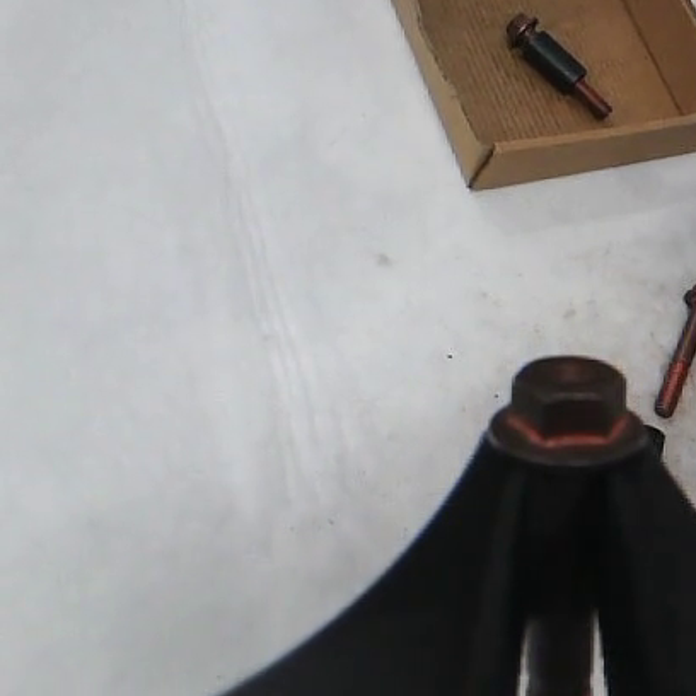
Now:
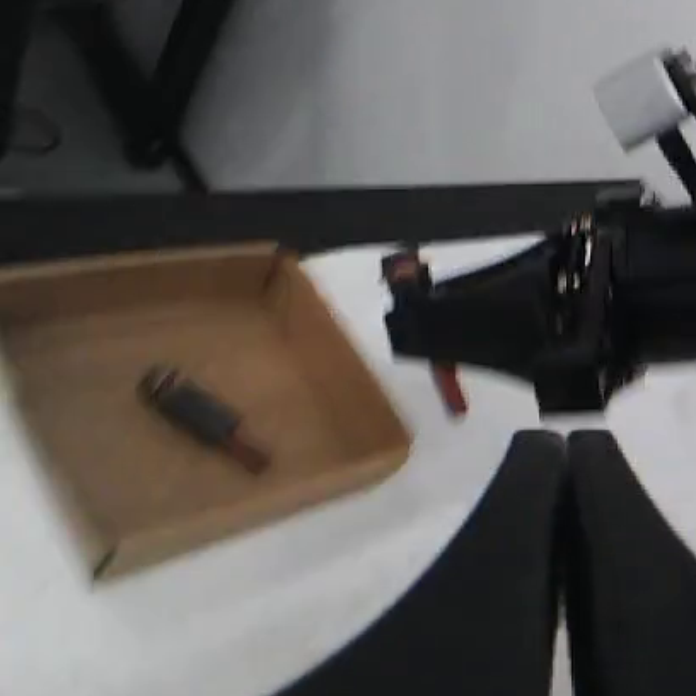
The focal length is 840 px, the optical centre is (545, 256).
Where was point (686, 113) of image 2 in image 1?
moved
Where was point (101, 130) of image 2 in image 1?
out of view
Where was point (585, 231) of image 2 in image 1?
moved
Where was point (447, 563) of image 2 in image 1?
on the gripper
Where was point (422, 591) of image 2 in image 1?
on the gripper
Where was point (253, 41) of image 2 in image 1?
out of view
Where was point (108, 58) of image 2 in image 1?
out of view
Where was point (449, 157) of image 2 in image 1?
out of view
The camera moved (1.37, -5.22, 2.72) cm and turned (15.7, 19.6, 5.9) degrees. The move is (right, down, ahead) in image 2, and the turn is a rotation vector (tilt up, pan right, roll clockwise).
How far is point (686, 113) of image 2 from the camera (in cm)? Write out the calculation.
Same point in image 1: it moved, so can't triangulate
Depth by eye ≈ 28.2 cm
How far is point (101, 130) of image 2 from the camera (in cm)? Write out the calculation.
Same point in image 1: out of view, so can't triangulate
Depth by eye ≈ 158.8 cm
